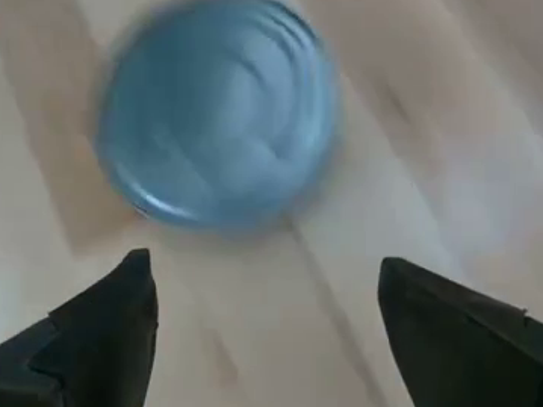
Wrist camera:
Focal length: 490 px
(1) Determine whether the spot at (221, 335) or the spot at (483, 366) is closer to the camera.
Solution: spot at (483, 366)
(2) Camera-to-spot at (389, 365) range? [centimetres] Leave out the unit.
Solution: 17.0
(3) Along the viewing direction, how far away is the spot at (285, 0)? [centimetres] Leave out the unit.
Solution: 20.0
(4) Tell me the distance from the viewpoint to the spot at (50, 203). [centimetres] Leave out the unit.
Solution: 20.7
